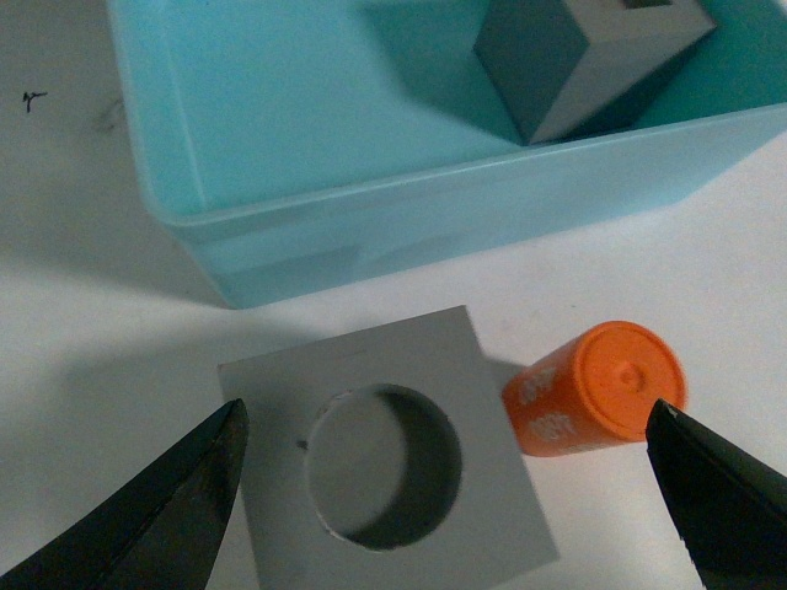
Prompt: Because of the orange cylinder at (585, 398), which side of the frame is the safe lane, left or right? Answer in JSON.
Response: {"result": "left"}

Prompt: If I poke the orange cylinder at (585, 398) on its right side, will it slide toward the centre of the photo? Answer in JSON.
Response: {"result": "yes"}

